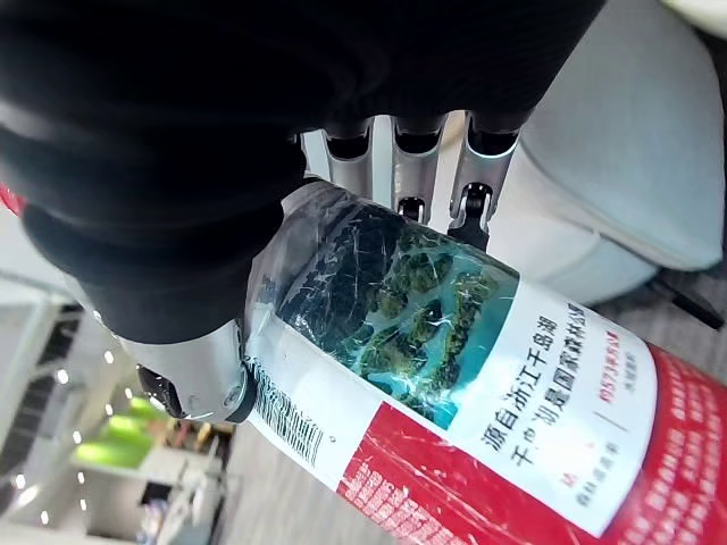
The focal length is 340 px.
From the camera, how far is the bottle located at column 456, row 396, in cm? Roughly 7.8 cm from the viewpoint.
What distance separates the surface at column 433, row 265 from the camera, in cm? About 9.0 cm from the camera.
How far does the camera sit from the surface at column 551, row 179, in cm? The camera is 38.3 cm from the surface at column 551, row 179.
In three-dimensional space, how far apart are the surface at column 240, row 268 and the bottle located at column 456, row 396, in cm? I'd say 5.5 cm.
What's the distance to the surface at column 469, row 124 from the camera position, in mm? About 108 mm.
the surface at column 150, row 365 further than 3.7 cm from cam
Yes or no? yes
